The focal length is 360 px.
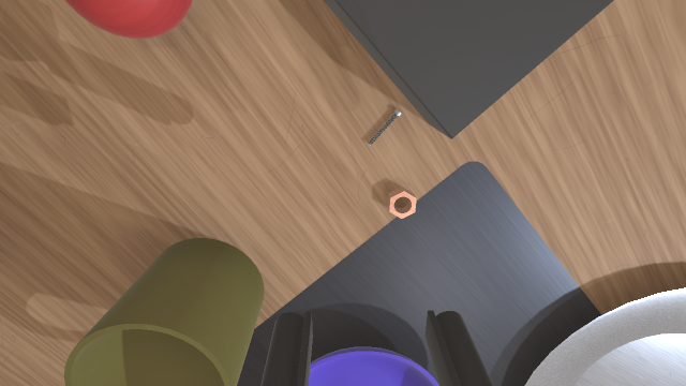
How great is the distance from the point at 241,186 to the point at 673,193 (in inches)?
10.83

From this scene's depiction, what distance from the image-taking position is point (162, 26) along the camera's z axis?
162 mm

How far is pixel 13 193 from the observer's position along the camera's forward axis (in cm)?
22.4

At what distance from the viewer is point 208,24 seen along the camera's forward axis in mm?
193

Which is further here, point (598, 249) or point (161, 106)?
point (598, 249)

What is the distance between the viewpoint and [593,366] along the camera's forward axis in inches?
10.75

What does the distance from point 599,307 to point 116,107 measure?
346 mm

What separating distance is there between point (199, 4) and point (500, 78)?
15.6 cm

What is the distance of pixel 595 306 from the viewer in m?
0.259

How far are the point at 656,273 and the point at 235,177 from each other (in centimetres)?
29.4

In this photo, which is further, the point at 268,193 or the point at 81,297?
the point at 81,297

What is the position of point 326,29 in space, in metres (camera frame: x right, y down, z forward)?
(-0.009, -0.088, 0.195)

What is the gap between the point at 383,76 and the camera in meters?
0.203

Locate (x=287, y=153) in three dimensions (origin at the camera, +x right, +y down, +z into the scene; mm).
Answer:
(-33, -24, 218)

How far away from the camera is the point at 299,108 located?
0.209 metres

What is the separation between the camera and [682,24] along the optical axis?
0.645 feet

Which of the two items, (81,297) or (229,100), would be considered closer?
(229,100)
